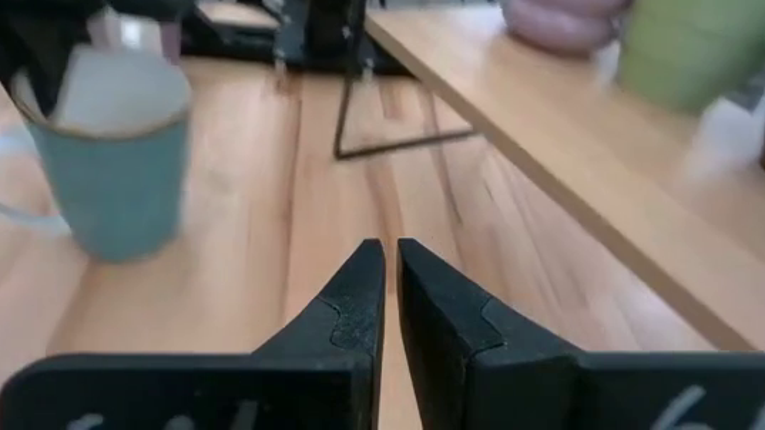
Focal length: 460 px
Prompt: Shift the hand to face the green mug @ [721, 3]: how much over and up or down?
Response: 18.6 cm right, 5.6 cm up

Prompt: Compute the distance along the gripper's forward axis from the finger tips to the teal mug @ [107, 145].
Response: 14.8 cm

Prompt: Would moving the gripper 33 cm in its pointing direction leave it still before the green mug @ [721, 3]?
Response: nope

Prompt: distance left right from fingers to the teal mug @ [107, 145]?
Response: 14.4 cm left

